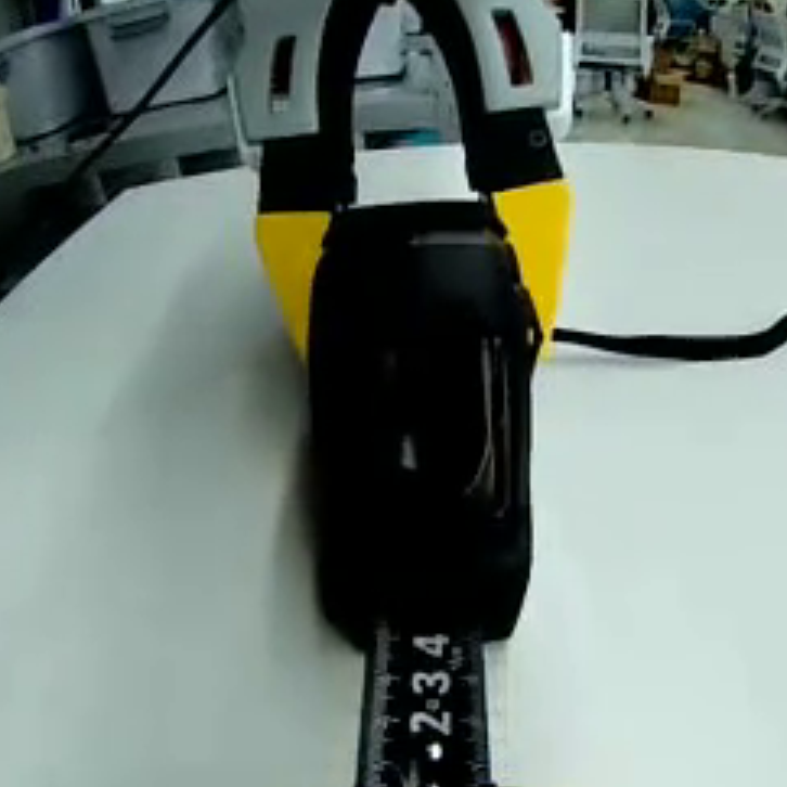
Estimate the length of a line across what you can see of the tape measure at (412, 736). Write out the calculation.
Real span ≈ 2.4 cm
Opposite edges: (362, 736), (486, 736)
Apparent span = 486 - 362 = 124 px
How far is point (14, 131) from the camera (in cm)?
105.4
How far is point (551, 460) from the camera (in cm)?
20.7
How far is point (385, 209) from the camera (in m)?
0.151
